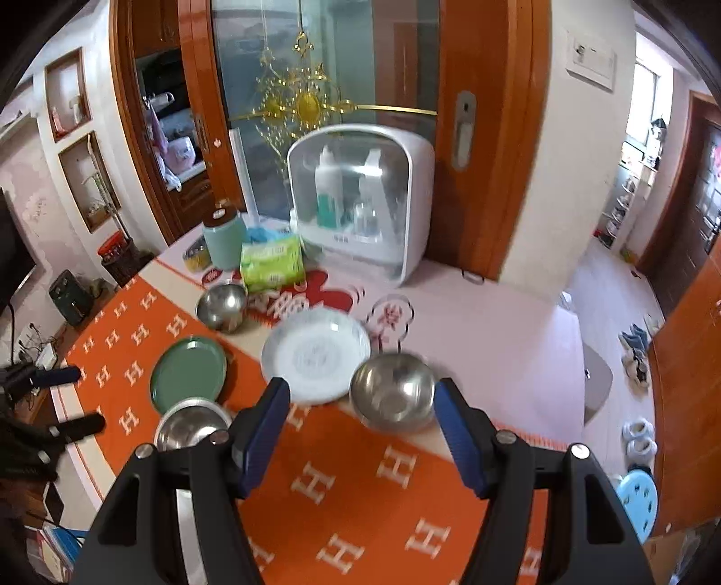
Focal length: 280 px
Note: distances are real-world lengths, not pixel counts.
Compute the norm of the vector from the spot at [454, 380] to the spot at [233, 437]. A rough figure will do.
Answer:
About 0.40 m.
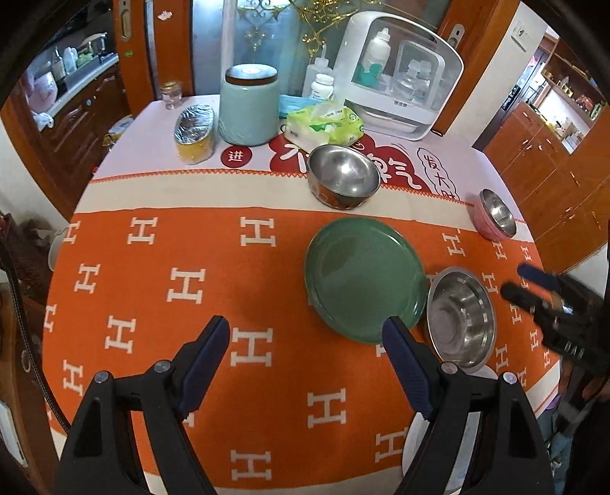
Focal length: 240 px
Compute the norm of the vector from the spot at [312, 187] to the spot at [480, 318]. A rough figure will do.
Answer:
About 0.33 m.
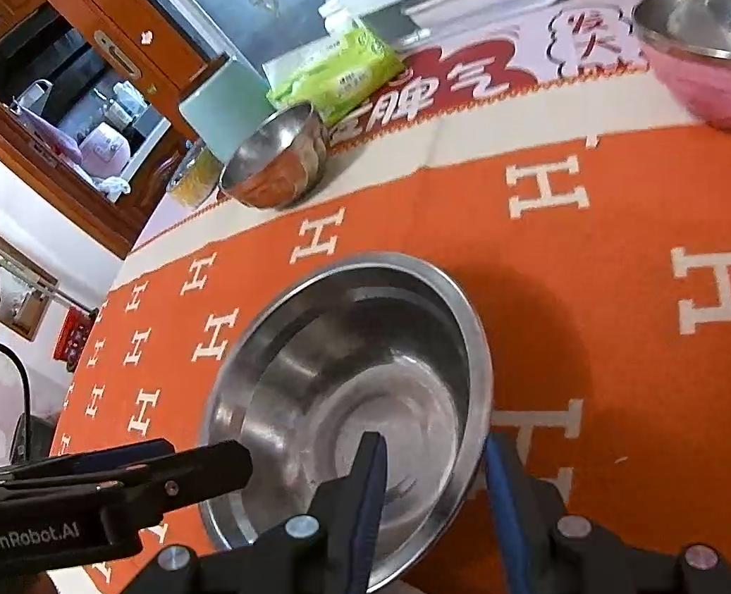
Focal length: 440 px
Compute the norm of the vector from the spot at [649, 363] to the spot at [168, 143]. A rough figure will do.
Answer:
About 1.81 m.
